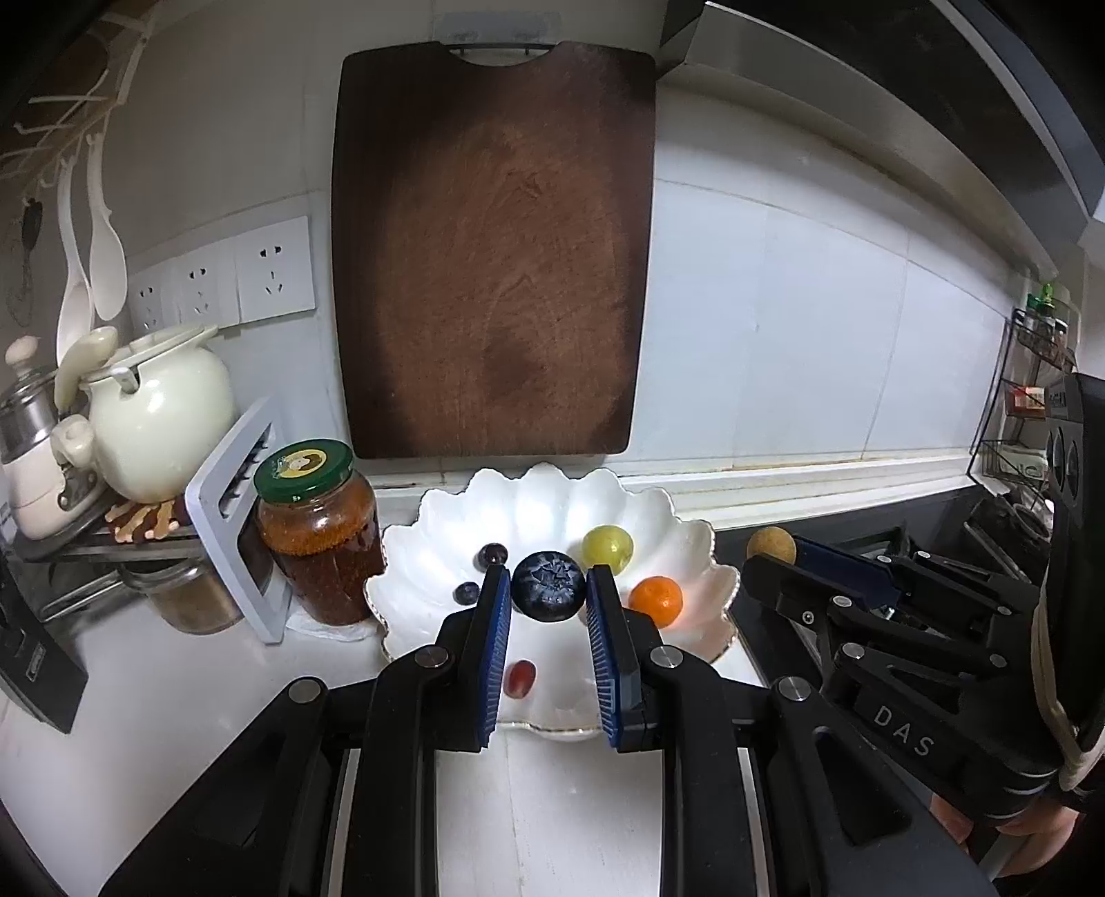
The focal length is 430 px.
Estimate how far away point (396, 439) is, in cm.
38.0
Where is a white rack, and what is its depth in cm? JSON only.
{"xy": [232, 537], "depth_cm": 24.6}
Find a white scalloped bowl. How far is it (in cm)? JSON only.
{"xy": [428, 531], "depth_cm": 37.0}
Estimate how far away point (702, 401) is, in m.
0.436
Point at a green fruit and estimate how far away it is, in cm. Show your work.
Position in the image: (608, 546)
Edges: (581, 544), (632, 553)
Size in pixels = √((632 - 581)² + (553 - 544)²) = 52 px
Actual size ≈ 4.6 cm
Distance from the camera = focal length × actual size / size in pixels = 430 × 4.6 / 52 = 38.0 cm
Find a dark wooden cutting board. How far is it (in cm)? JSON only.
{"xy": [491, 247], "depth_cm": 30.6}
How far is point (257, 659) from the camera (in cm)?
28.1
